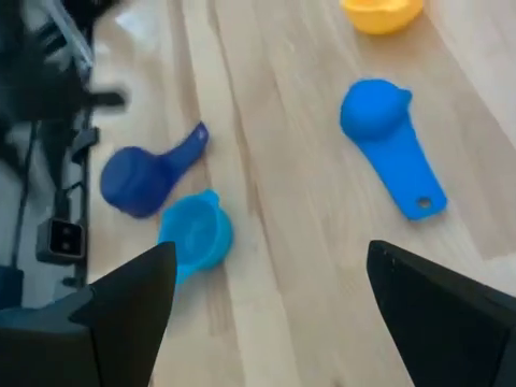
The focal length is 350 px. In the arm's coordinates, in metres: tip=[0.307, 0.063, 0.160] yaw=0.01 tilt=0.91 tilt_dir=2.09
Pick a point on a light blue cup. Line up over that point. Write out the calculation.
Light blue cup: pixel (196, 226)
Going straight down, the gripper lands at: (381, 302)
Error right in the image ≈ -0.146 m
Error up in the image ≈ 0.073 m
Image right, in the arm's axes = (cos(yaw), sin(yaw)) = (cos(0.01), sin(0.01)) = (1.000, 0.010)
Image up, in the arm's axes = (-sin(yaw), cos(yaw)) = (-0.010, 1.000)
Move = error right · image right + error up · image up = -0.146 · (1.000, 0.010) + 0.073 · (-0.010, 1.000) = (-0.147, 0.072) m
Target = tip + move = (0.307, 0.063) + (-0.147, 0.072) = (0.160, 0.135) m
Length of the move = √((-0.147)² + 0.072²) = 0.164 m
Lined up to begin with (within 0.02 m)? 0.164 ≥ 0.02, so no
